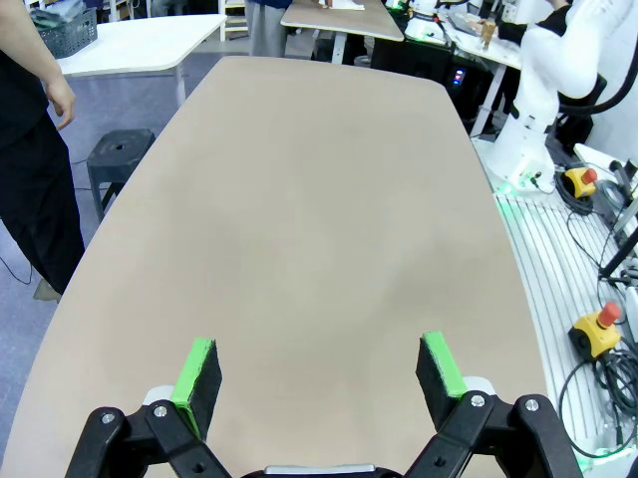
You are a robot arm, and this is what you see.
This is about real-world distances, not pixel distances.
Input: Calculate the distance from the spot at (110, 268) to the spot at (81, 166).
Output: ~195.7 centimetres.
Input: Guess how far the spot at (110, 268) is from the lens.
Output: ~40.4 centimetres.
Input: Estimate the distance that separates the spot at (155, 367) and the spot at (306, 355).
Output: ~15.9 centimetres.
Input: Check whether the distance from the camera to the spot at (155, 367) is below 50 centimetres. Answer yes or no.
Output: Yes.
